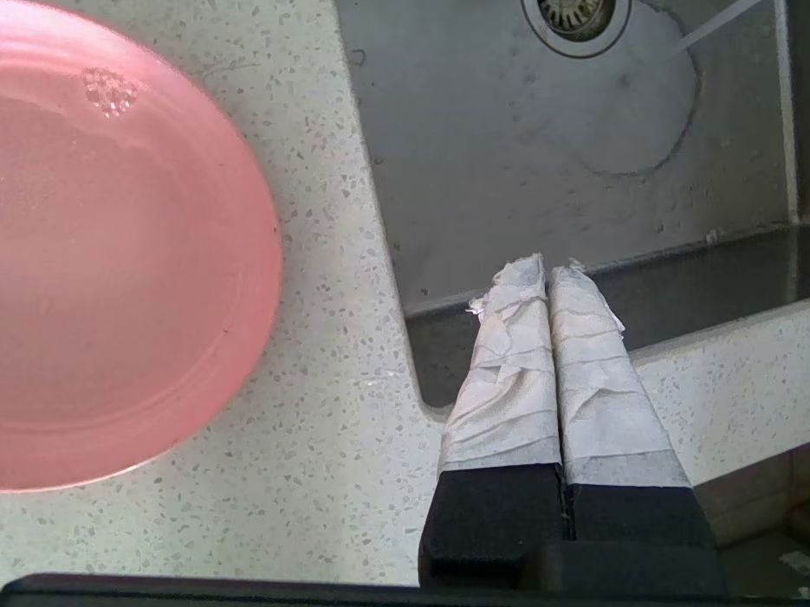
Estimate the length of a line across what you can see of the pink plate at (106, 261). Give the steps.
Physical size ~ 18.5 cm
Edge pixels: (106, 28), (106, 475)
Size in pixels = 475 - 28 = 447 px
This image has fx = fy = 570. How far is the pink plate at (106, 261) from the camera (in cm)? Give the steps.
Depth = focal length * physical size / size in pixels = 570 * 18.5 / 447 = 23.6 cm
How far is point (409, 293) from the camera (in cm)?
52.9
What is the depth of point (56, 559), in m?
0.267
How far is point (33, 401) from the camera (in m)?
0.247
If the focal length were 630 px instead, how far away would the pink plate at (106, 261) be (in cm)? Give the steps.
Depth = focal length * physical size / size in pixels = 630 * 18.5 / 447 = 26.1 cm
